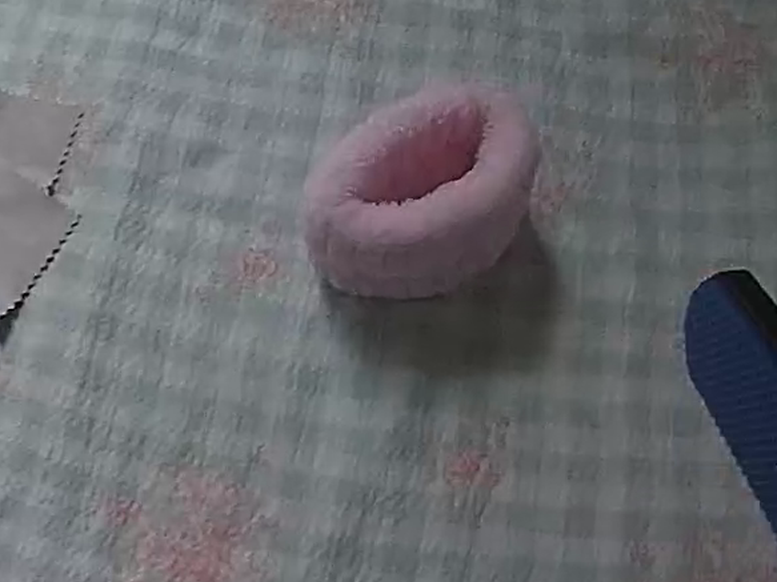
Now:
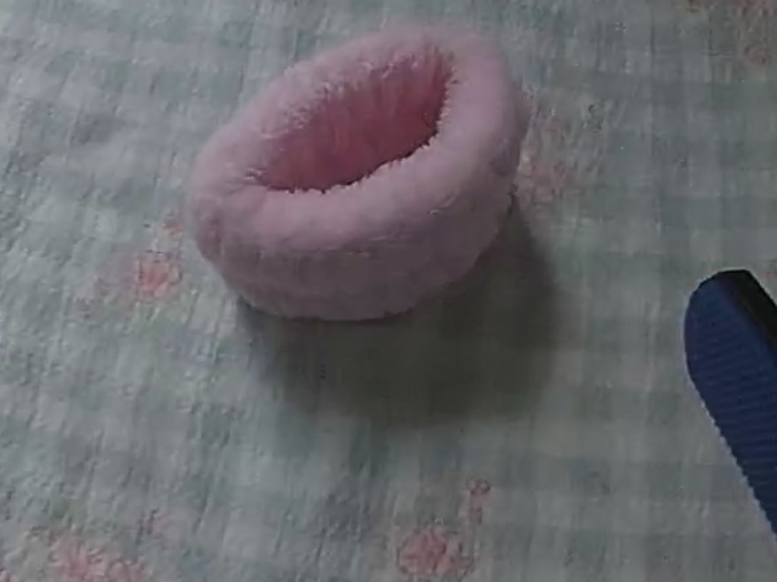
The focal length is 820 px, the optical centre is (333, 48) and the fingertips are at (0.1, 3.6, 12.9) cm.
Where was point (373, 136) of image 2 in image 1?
[430, 164]
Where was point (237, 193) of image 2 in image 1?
[341, 205]
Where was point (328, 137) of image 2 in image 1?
[400, 165]
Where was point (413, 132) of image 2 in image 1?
[459, 161]
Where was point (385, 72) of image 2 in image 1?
[441, 119]
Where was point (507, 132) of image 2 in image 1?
[527, 161]
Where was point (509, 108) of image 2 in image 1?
[529, 144]
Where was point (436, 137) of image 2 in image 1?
[477, 165]
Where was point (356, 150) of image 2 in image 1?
[419, 174]
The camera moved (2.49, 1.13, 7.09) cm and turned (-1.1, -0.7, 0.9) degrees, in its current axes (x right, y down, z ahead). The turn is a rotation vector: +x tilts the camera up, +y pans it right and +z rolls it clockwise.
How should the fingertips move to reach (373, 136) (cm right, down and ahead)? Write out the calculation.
Match in image 1: (430, 164)
Lens distortion: small
Corrected for the turn = (430, 164) rotated by (1.1, 0.7, -0.9) degrees = (442, 147)
Shift in x = 442 - 373 = 69 px
Pixels from centre = 442 - 333 = 109 px
Depth = (focal length × move right - pixels from centre × move ahead) / shift = (820 × 2.49 - 109 × 7.09) / 69 = (2041.8 - 772.81) / 69 = 1268.99 / 69 = 18.4 cm
Right of the camera = (x - centre x) × depth / focal length = (373 - 333) × 18.4 / 820 = 0.9 cm
Down from the camera = (y - centre y) × depth / focal length = (136 - 48) × 18.4 / 820 = 2.0 cm
From the fingertips = (right, down, depth) - fingertips = (0.9, 2.0, 18.4) - (0.1, 3.6, 12.9) = (0.8, -1.6, 5.5) cm
Would the fingertips close on that exact spot? no
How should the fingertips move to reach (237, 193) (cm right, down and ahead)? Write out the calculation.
Match in image 1: (341, 205)
Lens distortion: small
Corrected for the turn = (341, 205) rotated by (1.1, 0.7, -0.9) degrees = (353, 189)
Shift in x = 353 - 237 = 116 px
Pixels from centre = 353 - 333 = 20 px
Depth = (focal length × move right - pixels from centre × move ahead) / shift = (820 × 2.49 - 20 × 7.09) / 116 = (2041.8 - 141.8) / 116 = 1900 / 116 = 16.4 cm
Right of the camera = (x - centre x) × depth / focal length = (237 - 333) × 16.4 / 820 = -1.9 cm
Down from the camera = (y - centre y) × depth / focal length = (193 - 48) × 16.4 / 820 = 2.9 cm
From the fingertips = (right, down, depth) - fingertips = (-1.9, 2.9, 16.4) - (0.1, 3.6, 12.9) = (-2.0, -0.7, 3.5) cm
Would the fingertips close on that exact spot? no
